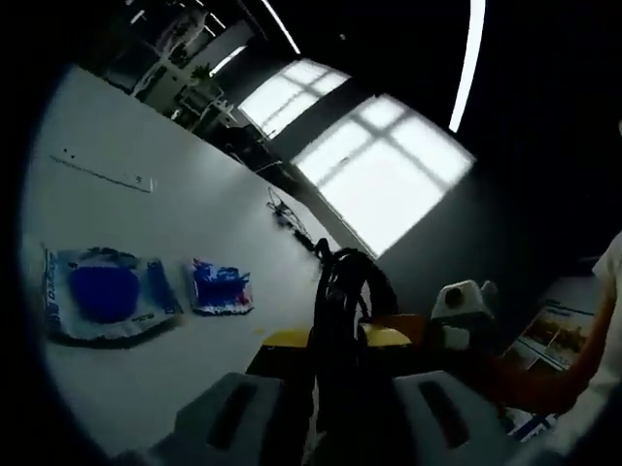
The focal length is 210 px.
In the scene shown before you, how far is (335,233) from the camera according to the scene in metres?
2.295

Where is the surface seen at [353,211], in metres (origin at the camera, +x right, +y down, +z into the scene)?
(0.247, -0.328, 2.312)

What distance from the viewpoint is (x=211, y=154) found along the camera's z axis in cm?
77.1

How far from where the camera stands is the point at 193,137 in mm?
719

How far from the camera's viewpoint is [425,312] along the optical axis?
1.842 m

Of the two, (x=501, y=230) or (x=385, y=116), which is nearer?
(x=501, y=230)

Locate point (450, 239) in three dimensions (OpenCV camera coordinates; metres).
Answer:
(1.225, -0.008, 1.873)

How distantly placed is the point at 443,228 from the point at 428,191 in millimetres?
444

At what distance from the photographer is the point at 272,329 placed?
37.6 cm

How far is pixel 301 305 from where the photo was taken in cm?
54.6

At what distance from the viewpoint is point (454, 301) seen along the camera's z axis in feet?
0.685

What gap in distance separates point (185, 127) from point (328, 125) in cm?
221.1

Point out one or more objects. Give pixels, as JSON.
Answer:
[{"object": "thin white strip", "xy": [102, 170]}, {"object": "white table", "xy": [146, 223]}]

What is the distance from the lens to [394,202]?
85.28 inches

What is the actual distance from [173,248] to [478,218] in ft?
7.852

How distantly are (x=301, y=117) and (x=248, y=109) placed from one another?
4.477 feet

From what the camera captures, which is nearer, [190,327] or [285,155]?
[190,327]

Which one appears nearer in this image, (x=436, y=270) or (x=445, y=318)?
(x=445, y=318)
